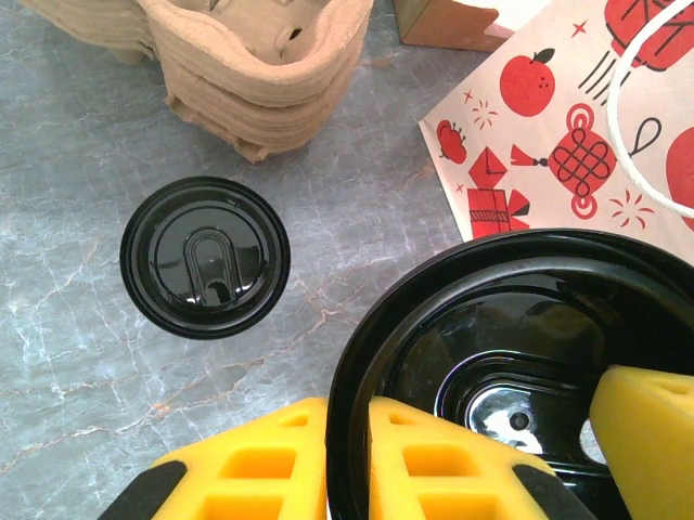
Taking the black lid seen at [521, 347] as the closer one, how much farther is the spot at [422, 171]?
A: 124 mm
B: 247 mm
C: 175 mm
B: 247 mm
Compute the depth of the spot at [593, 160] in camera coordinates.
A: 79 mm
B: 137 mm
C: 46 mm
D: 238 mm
D: 238 mm
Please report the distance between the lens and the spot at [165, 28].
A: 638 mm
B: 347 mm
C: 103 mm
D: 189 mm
D: 189 mm
